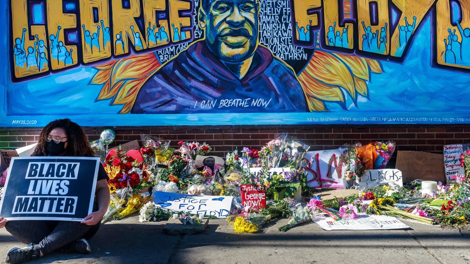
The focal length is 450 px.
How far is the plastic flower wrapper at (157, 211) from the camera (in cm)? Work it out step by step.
Edge pixels: (138, 215), (174, 213)
Physical size ≈ 40.6 cm
Size in the image = √((174 - 138)² + (215 - 213)²) = 36 px
Distance = focal length × physical size / size in the image = 450 × 40.6 / 36 = 507.5 cm
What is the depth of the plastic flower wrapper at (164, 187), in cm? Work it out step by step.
Edge pixels: (153, 187), (178, 189)
Physical size ≈ 33.4 cm
Size in the image = √((178 - 153)² + (189 - 187)²) = 25 px
Distance = focal length × physical size / size in the image = 450 × 33.4 / 25 = 601.2 cm
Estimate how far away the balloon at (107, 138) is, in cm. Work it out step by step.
Edge pixels: (107, 129), (107, 145)
Physical size ≈ 24.2 cm
Size in the image = 145 - 129 = 16 px
Distance = focal length × physical size / size in the image = 450 × 24.2 / 16 = 680.6 cm
